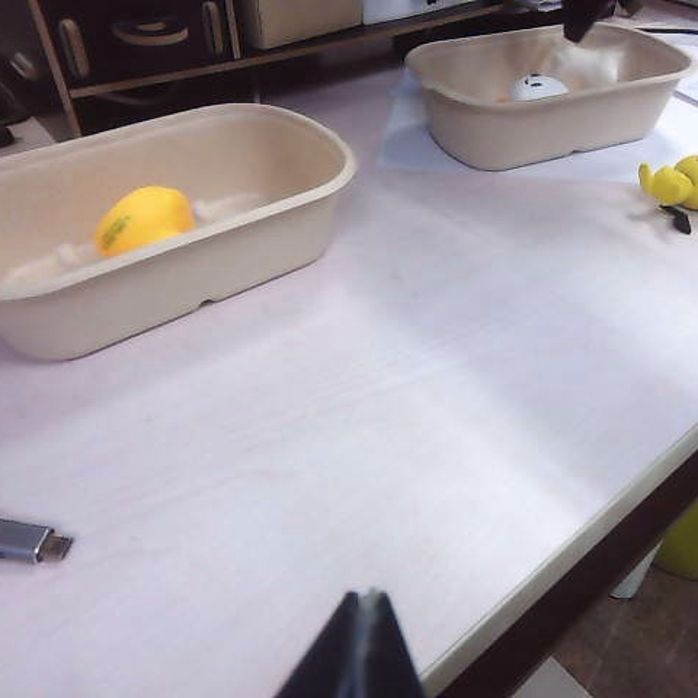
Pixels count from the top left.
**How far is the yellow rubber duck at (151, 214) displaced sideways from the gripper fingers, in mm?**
121 millimetres left.

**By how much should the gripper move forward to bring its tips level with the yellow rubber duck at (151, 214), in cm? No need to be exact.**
Roughly 23 centimetres.

